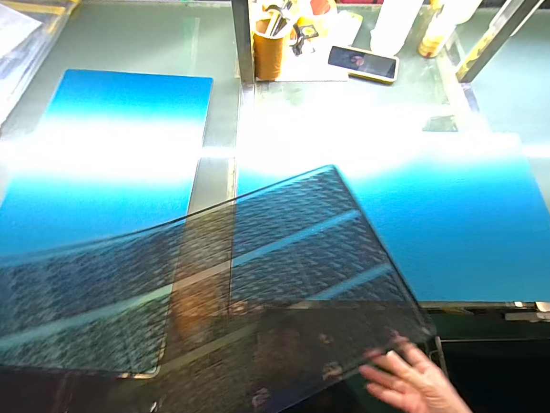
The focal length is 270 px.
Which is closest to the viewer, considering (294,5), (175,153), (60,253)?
(60,253)

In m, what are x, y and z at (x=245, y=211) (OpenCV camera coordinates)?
(-0.054, 0.009, 0.492)

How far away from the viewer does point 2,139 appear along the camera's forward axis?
21.64 inches

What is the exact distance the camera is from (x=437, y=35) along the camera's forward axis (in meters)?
0.637

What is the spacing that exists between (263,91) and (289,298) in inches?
17.81

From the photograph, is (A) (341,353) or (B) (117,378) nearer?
(B) (117,378)

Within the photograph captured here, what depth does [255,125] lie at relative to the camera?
1.888 ft

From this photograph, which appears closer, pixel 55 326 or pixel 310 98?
pixel 55 326

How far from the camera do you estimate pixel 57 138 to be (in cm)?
55.0

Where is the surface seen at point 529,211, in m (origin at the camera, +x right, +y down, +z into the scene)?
(0.507, 0.009, 0.533)

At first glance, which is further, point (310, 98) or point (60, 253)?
point (310, 98)

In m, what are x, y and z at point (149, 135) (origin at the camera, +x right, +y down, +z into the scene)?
(-0.263, -0.149, 0.562)

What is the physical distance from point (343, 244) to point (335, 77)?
41.1 centimetres

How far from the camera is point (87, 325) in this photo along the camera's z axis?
14.76 inches

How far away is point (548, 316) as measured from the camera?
0.503 metres

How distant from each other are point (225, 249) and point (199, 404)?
0.223m

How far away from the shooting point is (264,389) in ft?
1.295

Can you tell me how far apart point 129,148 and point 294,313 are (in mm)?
453

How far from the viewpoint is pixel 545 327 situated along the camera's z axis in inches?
42.57

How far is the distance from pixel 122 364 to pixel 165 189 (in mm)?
286

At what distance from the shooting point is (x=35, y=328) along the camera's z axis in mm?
347

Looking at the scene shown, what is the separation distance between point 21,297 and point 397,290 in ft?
1.799

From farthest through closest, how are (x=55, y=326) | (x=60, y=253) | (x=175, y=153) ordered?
(x=175, y=153) → (x=60, y=253) → (x=55, y=326)
